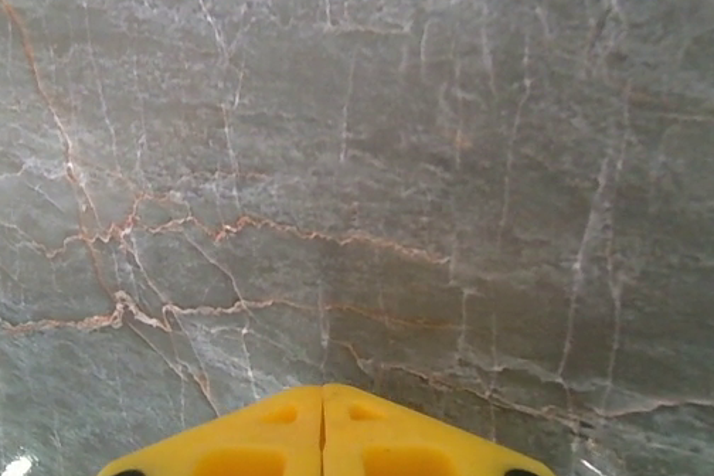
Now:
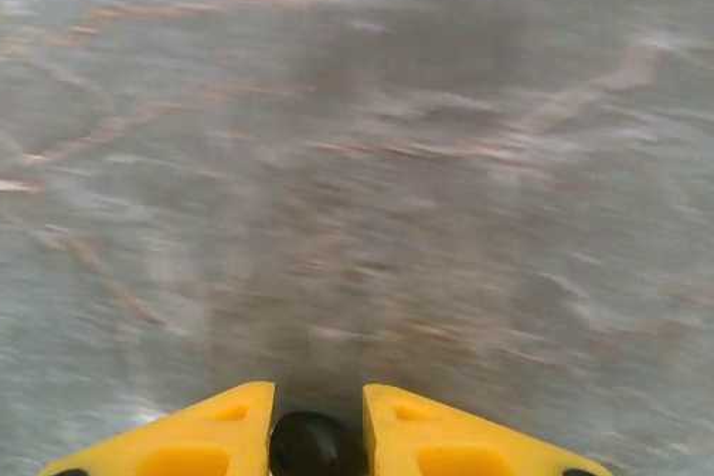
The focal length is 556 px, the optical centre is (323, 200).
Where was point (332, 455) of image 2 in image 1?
moved
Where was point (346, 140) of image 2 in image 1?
[430, 371]
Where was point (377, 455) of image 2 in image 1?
on the gripper
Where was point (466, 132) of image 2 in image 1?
[541, 397]
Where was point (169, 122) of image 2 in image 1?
[283, 314]
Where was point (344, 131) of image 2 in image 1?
[430, 363]
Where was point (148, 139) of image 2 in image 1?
[264, 321]
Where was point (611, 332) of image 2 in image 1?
out of view
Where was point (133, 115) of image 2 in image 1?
[255, 300]
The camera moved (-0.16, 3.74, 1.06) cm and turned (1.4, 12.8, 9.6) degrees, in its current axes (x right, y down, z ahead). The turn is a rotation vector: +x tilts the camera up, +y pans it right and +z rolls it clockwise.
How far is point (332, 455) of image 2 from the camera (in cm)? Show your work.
Same point in image 1: it moved, so can't triangulate
Estimated depth: about 8.7 cm
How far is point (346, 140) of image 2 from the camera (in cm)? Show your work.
Same point in image 1: (430, 371)
Lens distortion: small
With the camera's turn undone = (430, 371) rotated by (-1.4, -12.8, -9.6) degrees = (333, 372)
Parallax in y = 372 - 140 = 232 px
Pixels from centre = 372 - 200 = 172 px
Depth = (focal length * move down - pixels from centre * move ahead) / parallax = (556 * 3.74 - 172 * 1.06) / 232 = (2079.44 - 182.32) / 232 = 1897.12 / 232 = 8.2 cm
